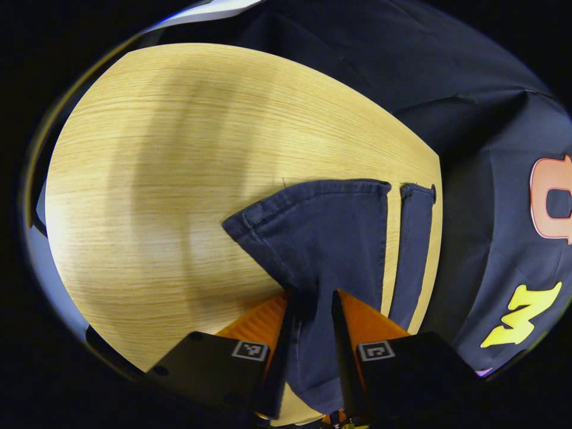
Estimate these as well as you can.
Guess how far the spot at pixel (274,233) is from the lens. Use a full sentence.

The distance between the lens and the spot at pixel (274,233) is 0.12 m.

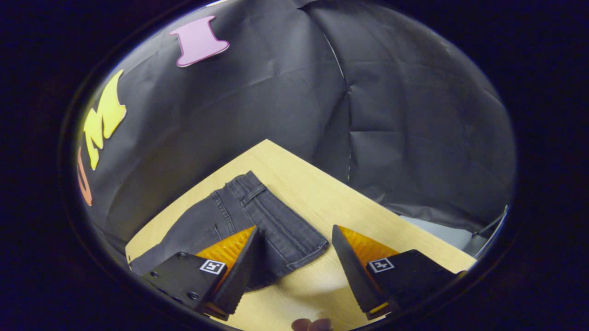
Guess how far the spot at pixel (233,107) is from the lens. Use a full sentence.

The distance between the lens and the spot at pixel (233,107) is 0.37 m.

